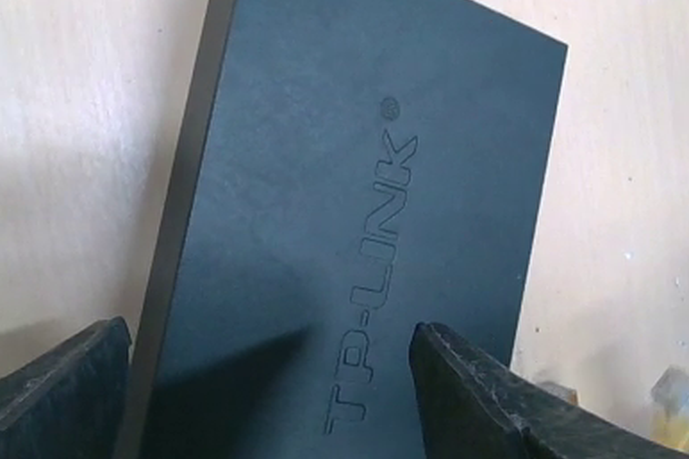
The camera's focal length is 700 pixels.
- i need the depth for the black box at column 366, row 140
Report lengths in centimetres. Just the number.
= 16.8
- what sideways move puts the gripper in line with the black box? Report lengths in centimetres.
= 2.3 to the right
